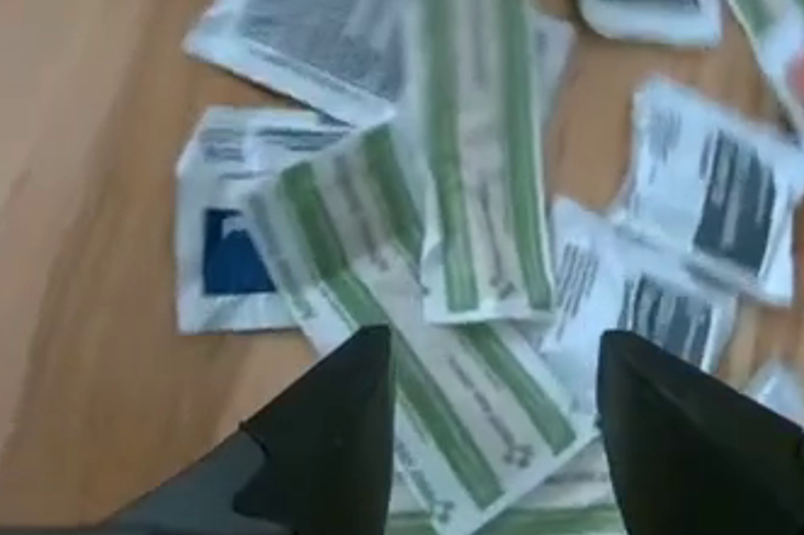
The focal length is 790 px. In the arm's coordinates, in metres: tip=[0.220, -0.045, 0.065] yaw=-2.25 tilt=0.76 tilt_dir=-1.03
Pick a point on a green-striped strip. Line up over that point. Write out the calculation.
Green-striped strip: at (440, 44)
Going straight down, the gripper lands at: (394, 423)
Offset right in the picture ≈ 0.007 m
Offset up in the picture ≈ 0.087 m
Picture right, in the arm's axes = (cos(yaw), sin(yaw)) = (cos(-2.25), sin(-2.25)) = (-0.628, -0.778)
Picture up, in the arm's axes = (-sin(yaw), cos(yaw)) = (0.778, -0.628)
Move = offset right · picture right + offset up · picture up = 0.007 · (-0.628, -0.778) + 0.087 · (0.778, -0.628) = (0.063, -0.060) m
Target = tip + move = (0.220, -0.045) + (0.063, -0.060) = (0.283, -0.105) m
Distance to move = √(0.063² + (-0.060)²) = 0.087 m
Lined up already (within 0.02 m)? 0.087 ≥ 0.02, so no
